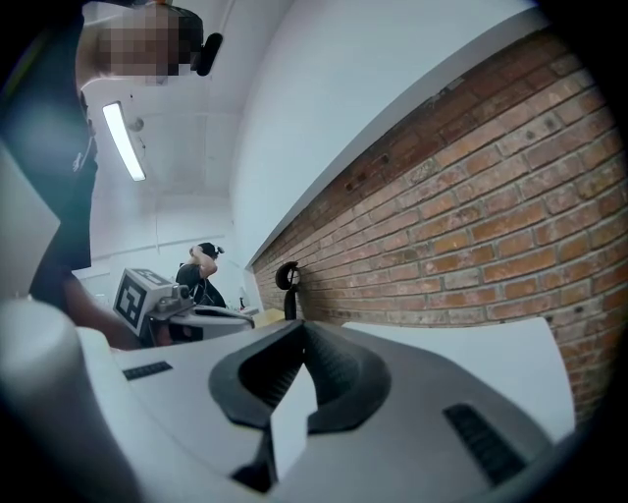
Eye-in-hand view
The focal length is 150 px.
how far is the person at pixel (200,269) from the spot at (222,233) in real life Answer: That's roughly 152.4 centimeters.
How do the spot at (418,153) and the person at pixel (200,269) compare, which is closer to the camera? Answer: Going with the spot at (418,153).
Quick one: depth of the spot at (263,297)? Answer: It's 203.4 centimeters away.
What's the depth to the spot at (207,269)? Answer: Depth: 96.8 centimeters.
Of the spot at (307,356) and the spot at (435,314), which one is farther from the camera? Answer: Farther: the spot at (435,314)
